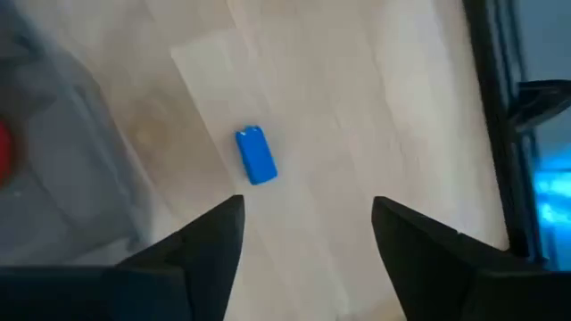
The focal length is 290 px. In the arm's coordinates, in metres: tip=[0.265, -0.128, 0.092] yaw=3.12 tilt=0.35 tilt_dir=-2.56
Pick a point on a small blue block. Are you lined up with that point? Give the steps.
Small blue block: at (255, 155)
Where the gripper would land: (260, 165)
Error right in the picture ~ -0.003 m
Error up in the picture ~ 0.006 m
Picture right, in the arm's axes = (cos(yaw), sin(yaw)) = (cos(3.12), sin(3.12)) = (-1.000, 0.022)
Picture up, in the arm's axes = (-sin(yaw), cos(yaw)) = (-0.022, -1.000)
Move = error right * picture right + error up * picture up = -0.003 * (-1.000, 0.022) + 0.006 * (-0.022, -1.000) = (0.003, -0.006) m
New position = tip + move = (0.265, -0.128) + (0.003, -0.006) = (0.268, -0.134) m
Distance to move = sqrt(0.003**2 + (-0.006)**2) = 0.007 m
Lined up (within 0.02 m)? 0.007 < 0.02, so yes
